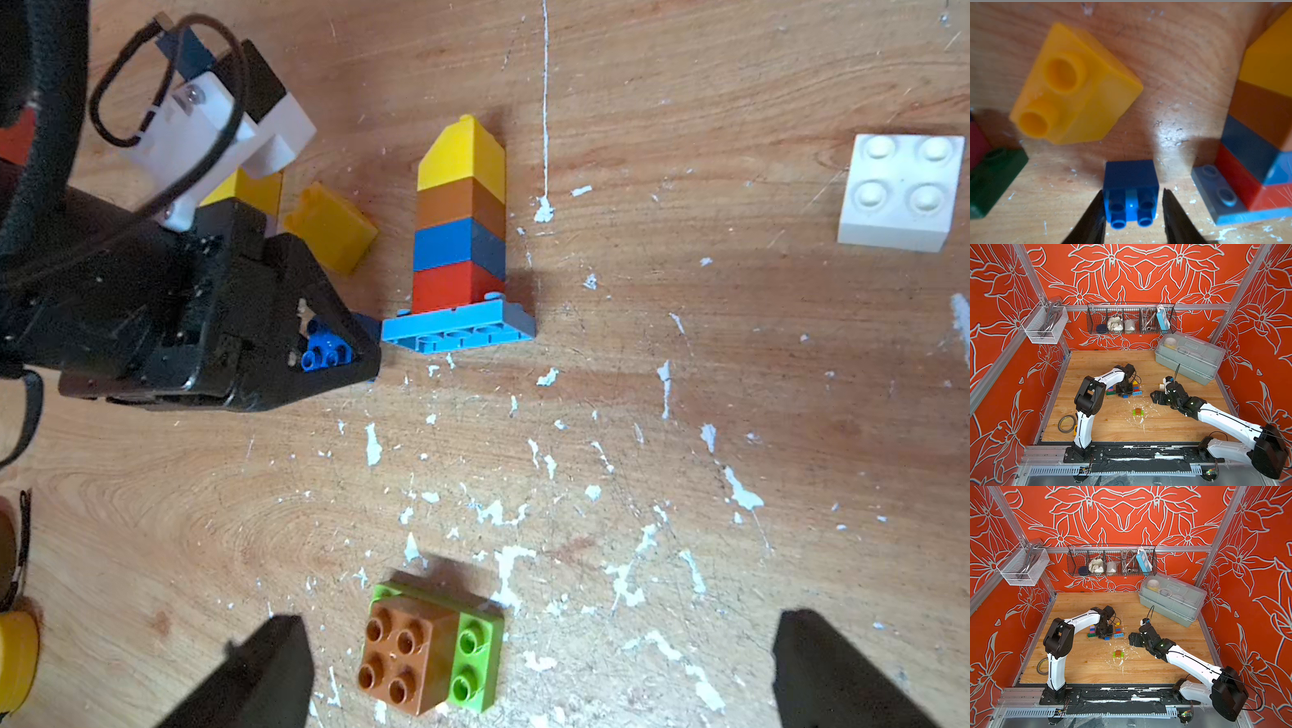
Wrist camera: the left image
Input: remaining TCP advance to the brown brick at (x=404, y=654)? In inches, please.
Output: The brown brick at (x=404, y=654) is 3.0 inches ahead.
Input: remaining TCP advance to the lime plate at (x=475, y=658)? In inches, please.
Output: The lime plate at (x=475, y=658) is 3.2 inches ahead.
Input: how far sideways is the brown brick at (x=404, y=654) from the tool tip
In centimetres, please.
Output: It's 5.4 centimetres to the left.
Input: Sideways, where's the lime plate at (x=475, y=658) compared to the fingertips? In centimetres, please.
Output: Approximately 2.8 centimetres to the left.
